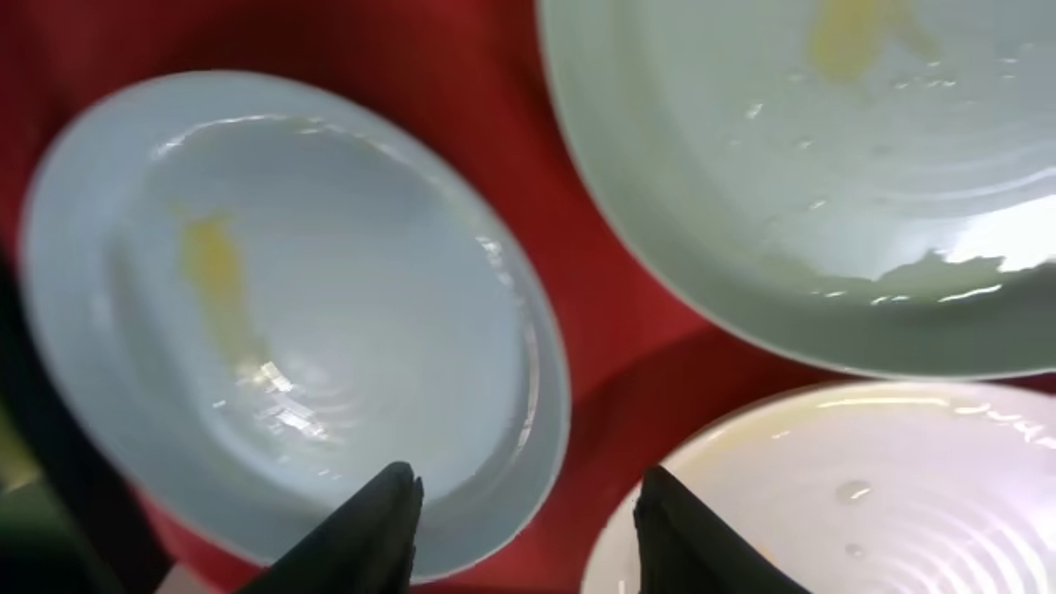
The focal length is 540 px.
<question>Was the camera aimed too far right to have the wet white plate at column 812, row 137 centred?</question>
<answer>no</answer>
<question>Hit the pale plate at column 294, row 329 from its right side, as seen in the image: would it move toward the picture's middle?</question>
<answer>no</answer>
